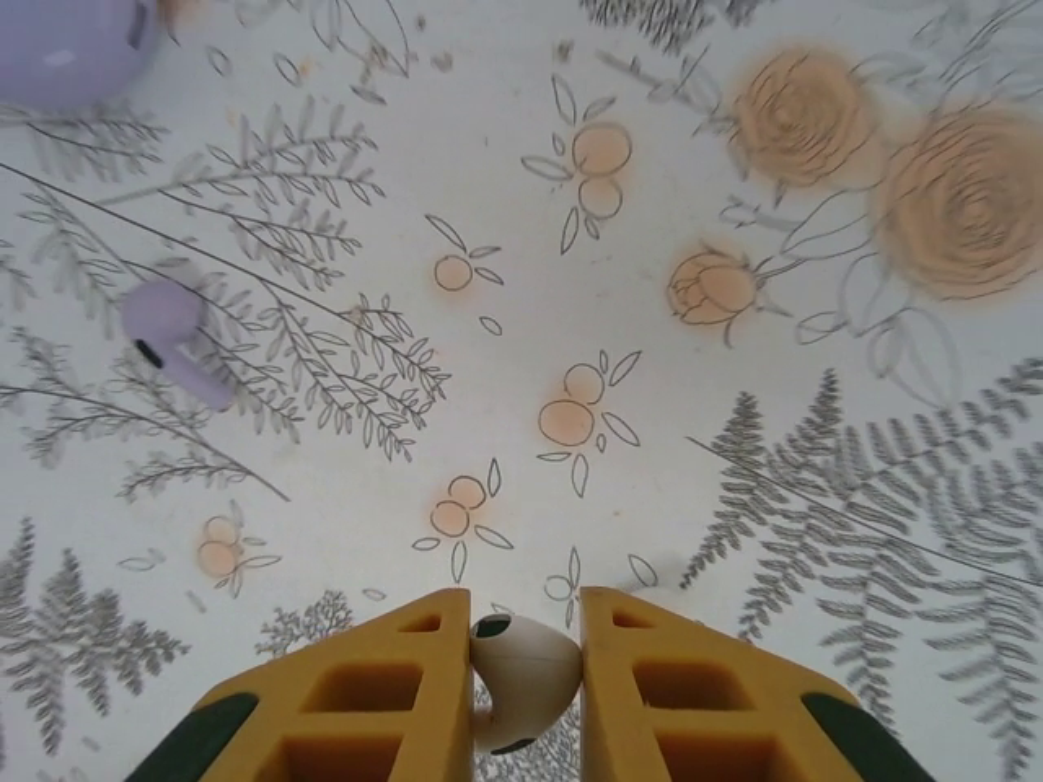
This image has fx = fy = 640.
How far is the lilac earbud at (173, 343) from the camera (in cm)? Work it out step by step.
Real size ~ 2.7 cm
Edge pixels: (153, 280), (189, 393)
Size in pixels = sqrt((189 - 153)**2 + (393 - 280)**2) = 119 px
Distance from the camera = focal length * real size / size in pixels = 640 * 2.7 / 119 = 14.5 cm
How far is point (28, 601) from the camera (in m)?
0.169
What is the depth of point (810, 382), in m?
0.145
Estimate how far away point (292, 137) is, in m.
0.144
